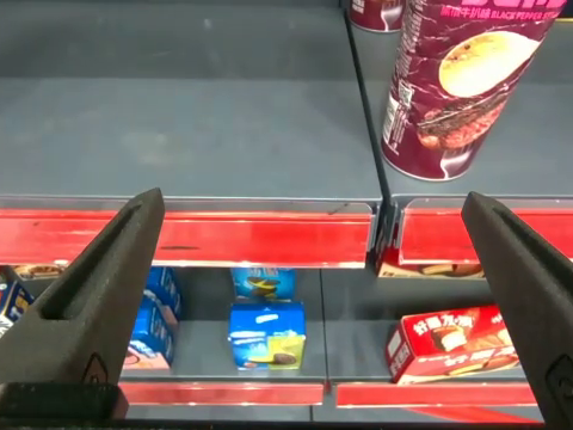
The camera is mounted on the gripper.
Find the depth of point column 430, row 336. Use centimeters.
50.9 centimetres
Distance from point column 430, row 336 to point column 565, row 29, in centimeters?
37.8 centimetres
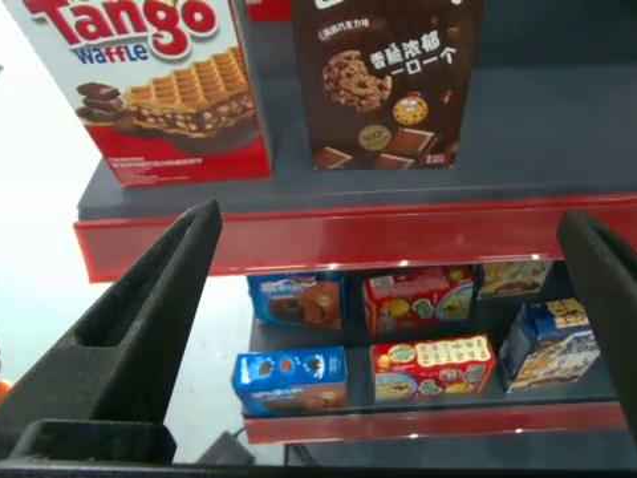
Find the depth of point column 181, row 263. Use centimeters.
10.4 centimetres
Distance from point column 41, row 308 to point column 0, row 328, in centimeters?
12.5 centimetres
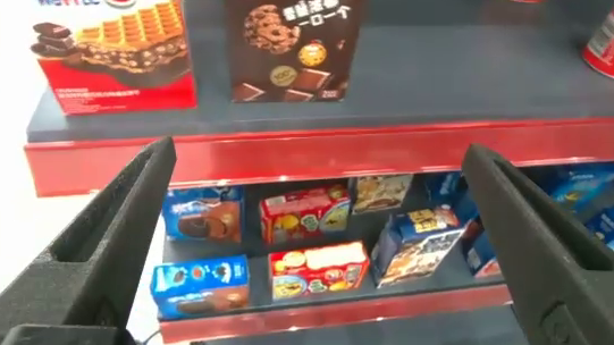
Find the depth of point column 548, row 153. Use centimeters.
33.2 centimetres
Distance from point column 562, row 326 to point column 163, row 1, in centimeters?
24.6 centimetres
